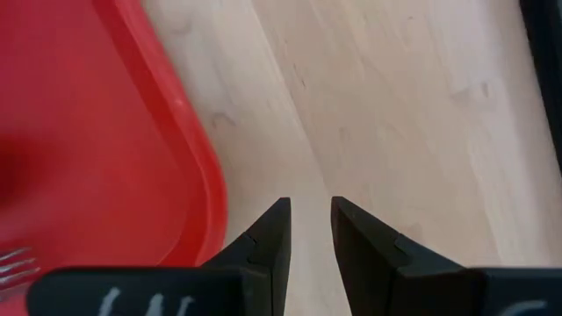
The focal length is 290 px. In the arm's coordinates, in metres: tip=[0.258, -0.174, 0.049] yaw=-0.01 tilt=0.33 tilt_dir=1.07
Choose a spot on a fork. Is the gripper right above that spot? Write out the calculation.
Fork: at (18, 268)
Spot straight below the gripper: (284, 183)
Gap right in the picture ≈ -0.140 m
Gap up in the picture ≈ -0.040 m
Picture right, in the arm's axes = (cos(yaw), sin(yaw)) = (cos(-0.01), sin(-0.01)) = (1.000, -0.010)
Picture up, in the arm's axes = (-sin(yaw), cos(yaw)) = (0.010, 1.000)
Move = gap right × picture right + gap up × picture up = -0.140 × (1.000, -0.010) + (-0.040) × (0.010, 1.000) = (-0.140, -0.039) m
New position = tip + move = (0.258, -0.174) + (-0.140, -0.039) = (0.118, -0.213) m
Distance to move = √((-0.140)² + (-0.039)²) = 0.145 m
Lined up (within 0.02 m)? 0.145 ≥ 0.02, so no
